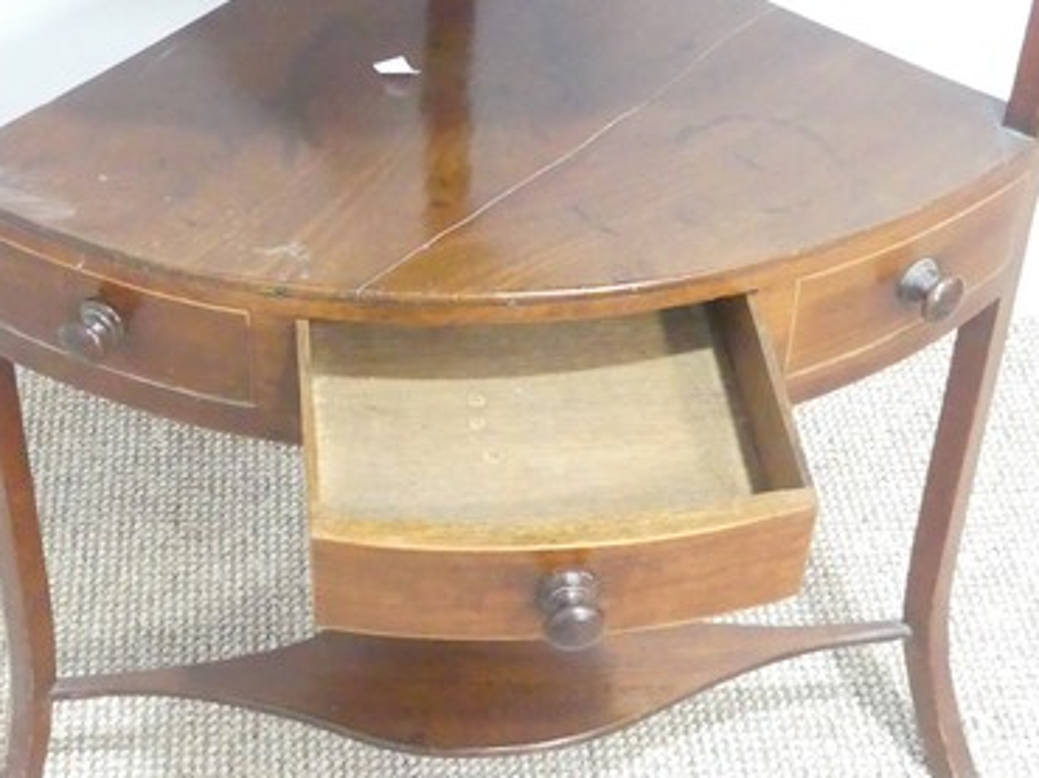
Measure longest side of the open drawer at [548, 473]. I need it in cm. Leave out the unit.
25.2
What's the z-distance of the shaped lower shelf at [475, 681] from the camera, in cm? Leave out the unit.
173.5
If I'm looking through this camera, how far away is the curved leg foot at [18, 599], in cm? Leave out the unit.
168.6
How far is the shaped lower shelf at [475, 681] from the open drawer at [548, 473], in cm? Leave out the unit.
27.0
